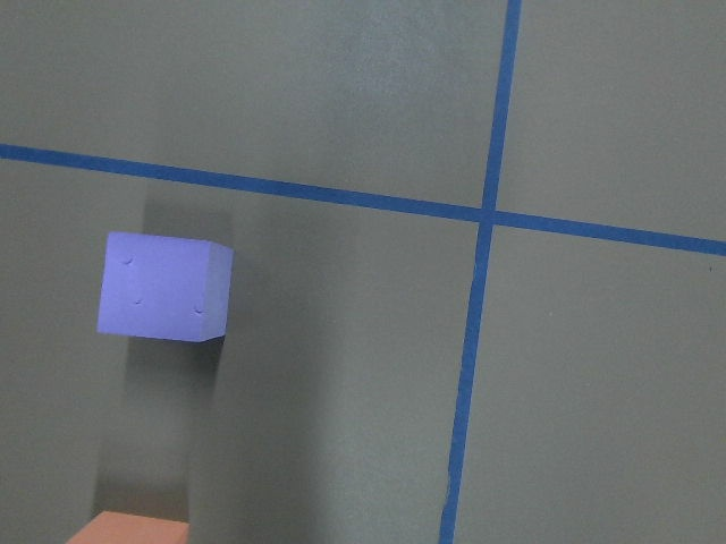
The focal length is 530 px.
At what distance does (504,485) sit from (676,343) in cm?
16.1

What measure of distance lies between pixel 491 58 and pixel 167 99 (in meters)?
0.235

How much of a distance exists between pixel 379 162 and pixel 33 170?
24.5 cm

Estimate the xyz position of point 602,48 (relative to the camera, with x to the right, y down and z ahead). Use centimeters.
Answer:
(17.7, -16.4, 38.4)

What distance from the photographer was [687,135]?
383 mm

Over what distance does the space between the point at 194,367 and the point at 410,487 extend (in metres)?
0.173

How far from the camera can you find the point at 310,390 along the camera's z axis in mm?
370

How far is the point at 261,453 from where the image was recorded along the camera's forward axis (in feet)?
1.205

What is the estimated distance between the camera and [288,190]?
0.374 m

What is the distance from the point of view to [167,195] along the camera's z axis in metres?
0.372

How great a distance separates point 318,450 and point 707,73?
394 millimetres

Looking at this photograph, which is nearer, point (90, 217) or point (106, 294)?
point (106, 294)

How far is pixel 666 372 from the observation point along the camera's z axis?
0.378m

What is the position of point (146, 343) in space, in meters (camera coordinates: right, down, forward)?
(-0.150, 0.051, 0.368)

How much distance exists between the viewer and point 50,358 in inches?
14.39

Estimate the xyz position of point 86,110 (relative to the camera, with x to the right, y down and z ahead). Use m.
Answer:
(-0.195, -0.114, 0.372)

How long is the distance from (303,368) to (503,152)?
0.692 ft

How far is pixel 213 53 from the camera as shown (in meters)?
0.376

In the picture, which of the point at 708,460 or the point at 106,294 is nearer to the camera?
the point at 106,294

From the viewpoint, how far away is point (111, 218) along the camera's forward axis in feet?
1.215
